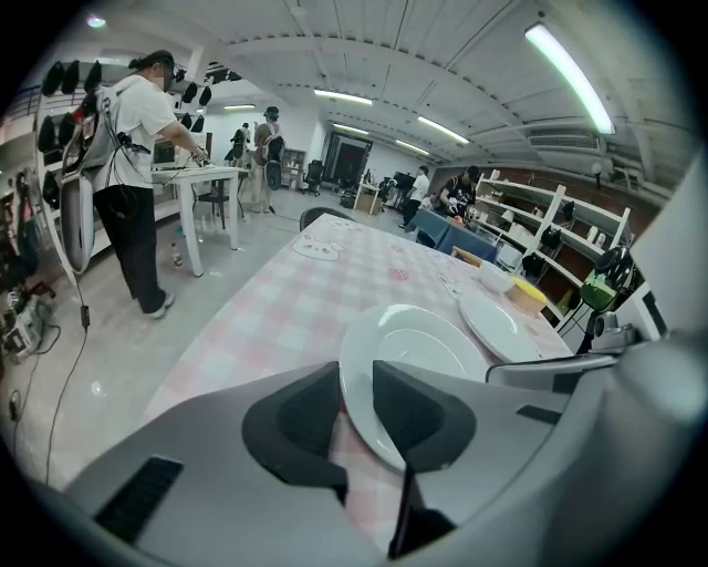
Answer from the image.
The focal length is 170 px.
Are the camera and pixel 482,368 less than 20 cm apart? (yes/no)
yes
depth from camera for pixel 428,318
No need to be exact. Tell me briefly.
15 cm or so.
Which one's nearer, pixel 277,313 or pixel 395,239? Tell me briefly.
Pixel 277,313, it seems.
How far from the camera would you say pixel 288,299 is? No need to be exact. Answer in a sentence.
I'd estimate 15 cm.
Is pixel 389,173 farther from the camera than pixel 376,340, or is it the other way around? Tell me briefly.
Looks like pixel 389,173.
